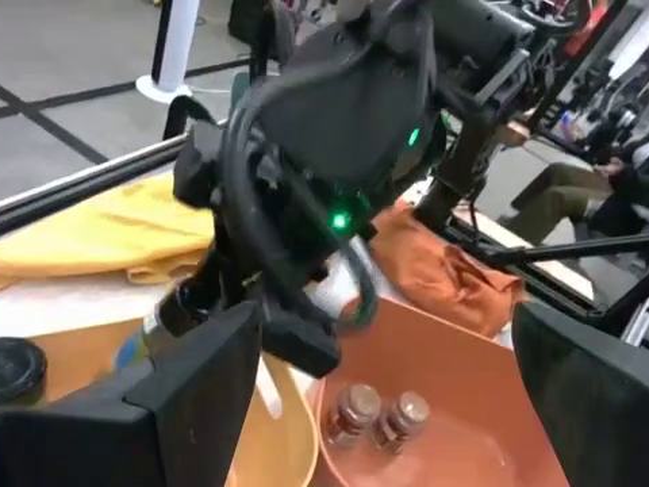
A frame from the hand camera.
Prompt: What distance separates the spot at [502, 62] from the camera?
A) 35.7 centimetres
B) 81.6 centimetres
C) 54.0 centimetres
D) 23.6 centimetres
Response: D)

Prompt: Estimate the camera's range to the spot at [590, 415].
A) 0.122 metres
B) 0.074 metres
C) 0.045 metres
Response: B)

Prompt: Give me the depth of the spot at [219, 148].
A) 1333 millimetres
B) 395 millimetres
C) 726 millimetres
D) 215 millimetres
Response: D)

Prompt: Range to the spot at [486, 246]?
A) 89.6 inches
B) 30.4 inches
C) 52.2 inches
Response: B)

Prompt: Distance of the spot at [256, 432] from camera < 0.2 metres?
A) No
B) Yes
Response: A)

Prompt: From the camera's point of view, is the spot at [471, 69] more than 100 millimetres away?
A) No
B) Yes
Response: B)

